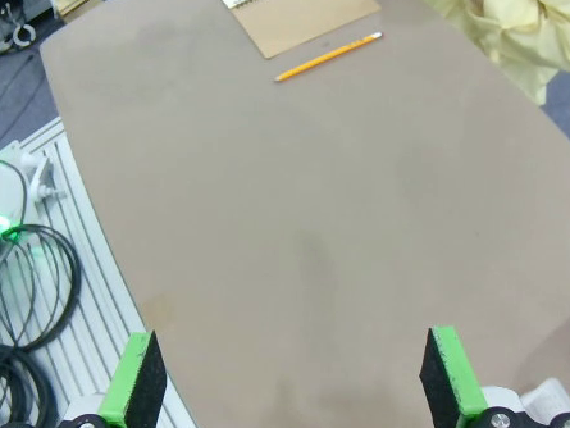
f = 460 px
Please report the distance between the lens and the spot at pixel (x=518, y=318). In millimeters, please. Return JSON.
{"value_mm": 476}
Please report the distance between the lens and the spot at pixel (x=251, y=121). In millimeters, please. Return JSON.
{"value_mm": 626}
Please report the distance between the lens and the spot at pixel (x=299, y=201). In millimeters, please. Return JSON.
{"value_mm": 569}
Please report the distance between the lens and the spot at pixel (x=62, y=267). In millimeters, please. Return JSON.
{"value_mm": 731}
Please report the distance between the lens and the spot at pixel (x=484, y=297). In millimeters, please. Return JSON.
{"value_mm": 492}
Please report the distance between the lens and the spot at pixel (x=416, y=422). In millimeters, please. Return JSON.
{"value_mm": 449}
